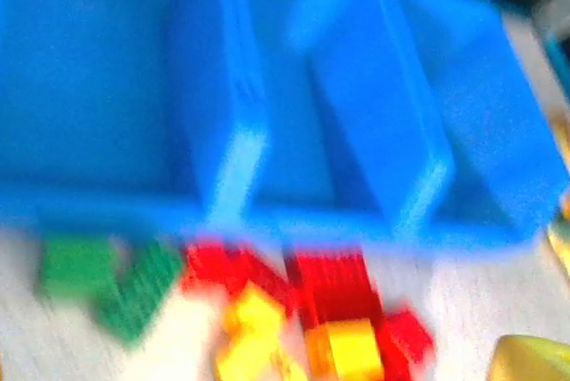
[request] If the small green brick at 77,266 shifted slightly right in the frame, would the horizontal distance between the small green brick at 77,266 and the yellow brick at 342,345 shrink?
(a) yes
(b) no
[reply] a
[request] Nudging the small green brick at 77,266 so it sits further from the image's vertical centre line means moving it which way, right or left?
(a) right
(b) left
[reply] b
